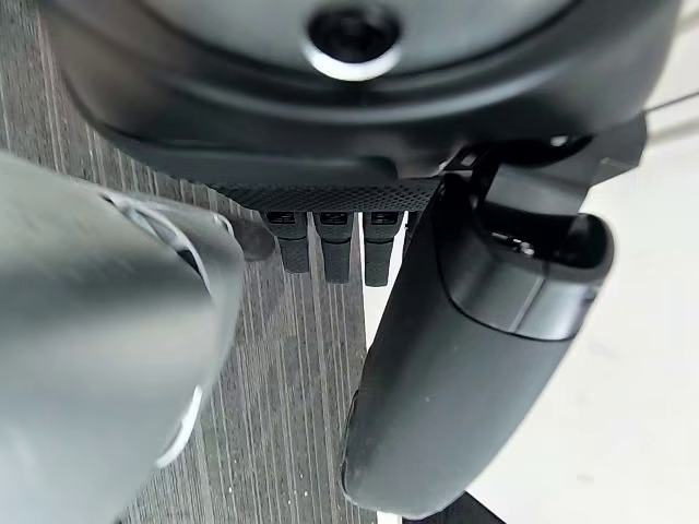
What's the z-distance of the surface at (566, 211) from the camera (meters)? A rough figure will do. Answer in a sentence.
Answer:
In this image, the depth of the surface at (566, 211) is roughly 0.06 meters.
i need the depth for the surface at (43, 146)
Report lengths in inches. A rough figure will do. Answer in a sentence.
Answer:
In camera coordinates, the surface at (43, 146) has a depth of 17 inches.
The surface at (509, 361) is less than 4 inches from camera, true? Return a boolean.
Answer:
true
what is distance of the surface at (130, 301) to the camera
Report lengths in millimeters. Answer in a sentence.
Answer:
Measured from the camera, the surface at (130, 301) is 144 millimeters away.
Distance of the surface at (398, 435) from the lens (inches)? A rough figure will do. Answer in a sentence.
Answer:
The z-distance from the camera to the surface at (398, 435) is 3 inches.
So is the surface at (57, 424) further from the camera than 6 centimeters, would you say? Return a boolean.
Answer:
true
